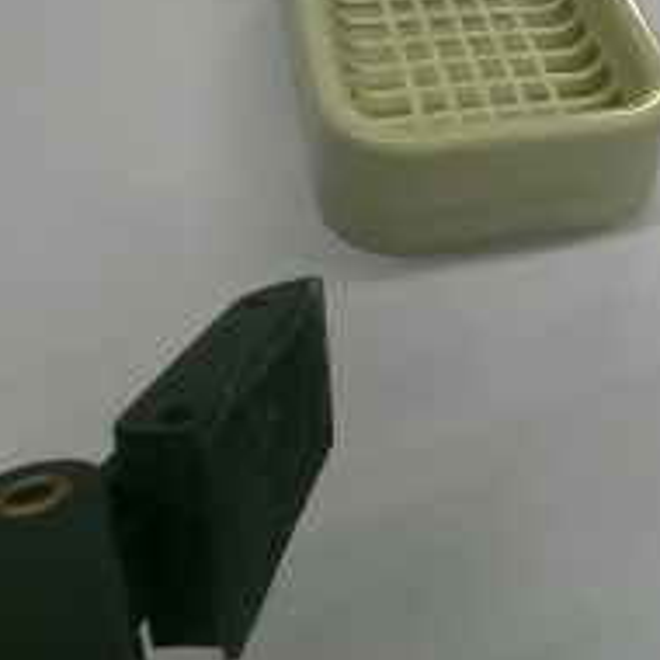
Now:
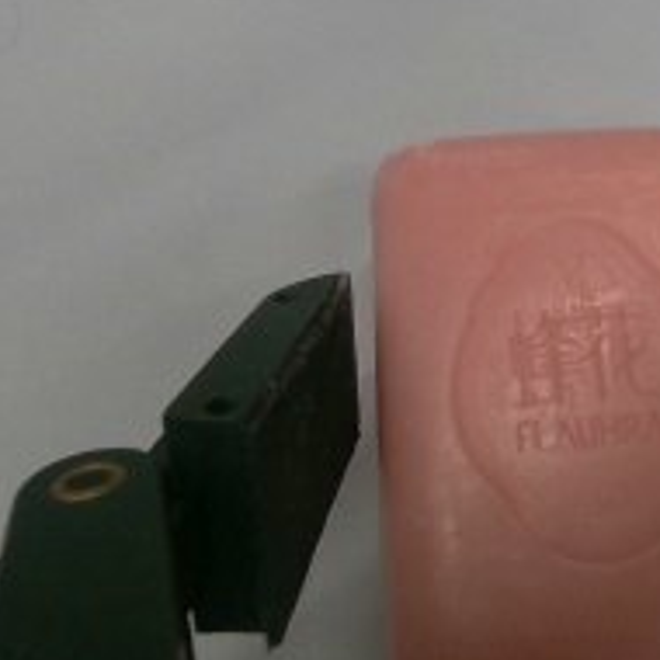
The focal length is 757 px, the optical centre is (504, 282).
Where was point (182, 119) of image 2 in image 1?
out of view
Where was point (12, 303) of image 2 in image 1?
out of view
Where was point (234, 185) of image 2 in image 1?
out of view
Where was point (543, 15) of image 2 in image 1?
out of view
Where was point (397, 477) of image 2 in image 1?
out of view
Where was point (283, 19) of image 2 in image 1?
out of view
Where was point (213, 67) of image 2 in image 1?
out of view
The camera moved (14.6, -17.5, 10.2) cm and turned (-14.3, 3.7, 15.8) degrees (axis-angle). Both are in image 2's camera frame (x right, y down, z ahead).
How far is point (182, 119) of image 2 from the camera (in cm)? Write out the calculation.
Same point in image 1: out of view, so can't triangulate
Depth by eye ≈ 13.9 cm
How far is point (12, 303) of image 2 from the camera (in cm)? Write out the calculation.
Same point in image 1: out of view, so can't triangulate
Depth by eye ≈ 12.4 cm
